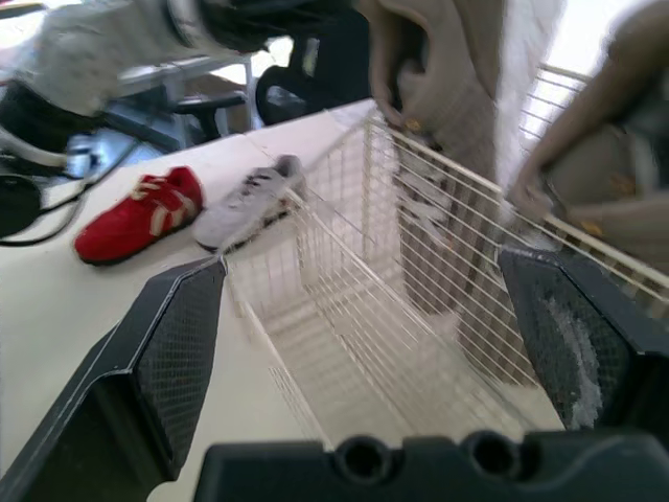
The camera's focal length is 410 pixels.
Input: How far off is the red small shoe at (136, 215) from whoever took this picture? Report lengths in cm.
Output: Approximately 47.9 centimetres.
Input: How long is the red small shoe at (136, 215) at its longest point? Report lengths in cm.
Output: 15.9 centimetres, roughly.
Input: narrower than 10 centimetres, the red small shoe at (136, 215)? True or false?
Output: True
